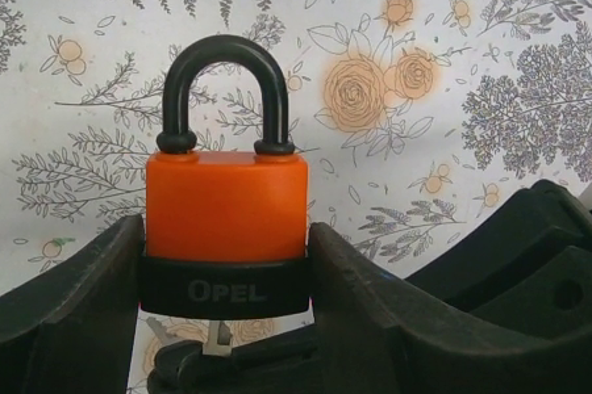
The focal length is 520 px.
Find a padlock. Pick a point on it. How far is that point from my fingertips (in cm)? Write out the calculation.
Where the fingertips would meet: pixel (225, 234), depth ~ 14.9 cm
Padlock: pixel (228, 212), depth ~ 12.9 cm
Forward = object depth - fingertip depth = 12.9 - 14.9 = -2.0 cm
Right of the fingertips ~ 0.1 cm
Down from the fingertips ~ -0.8 cm
Total distance = sqrt(forward**2 + right**2 + down**2) = sqrt((-2.0)**2 + 0.1**2 + (-0.8)**2) = 2.2 cm
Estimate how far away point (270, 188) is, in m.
0.128
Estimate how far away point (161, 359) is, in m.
0.196
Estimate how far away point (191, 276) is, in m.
0.130
